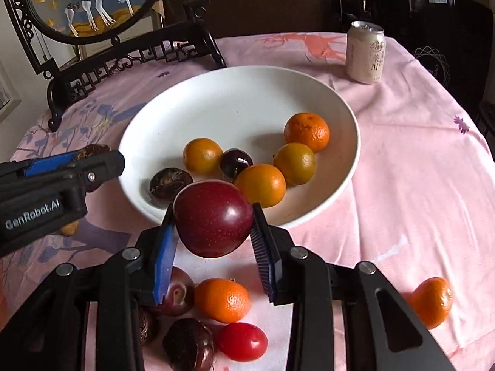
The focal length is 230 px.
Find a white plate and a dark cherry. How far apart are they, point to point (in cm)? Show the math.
White plate: at (238, 104), depth ≈ 30.6 cm
Dark cherry: at (235, 163), depth ≈ 20.4 cm
Difference in the image plane ≈ 7.4 cm
Depth difference = 30.6 - 20.4 = 10.2 cm
Total distance = sqrt(difference in the image plane^2 + depth difference^2) = sqrt(7.4^2 + 10.2^2) = 12.6 cm
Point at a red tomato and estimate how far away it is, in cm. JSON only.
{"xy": [243, 341], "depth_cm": 10.5}
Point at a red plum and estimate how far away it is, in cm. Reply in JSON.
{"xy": [214, 218], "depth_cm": 9.7}
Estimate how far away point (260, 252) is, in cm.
8.9
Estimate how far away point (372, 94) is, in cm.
27.5
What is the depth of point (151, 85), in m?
0.429
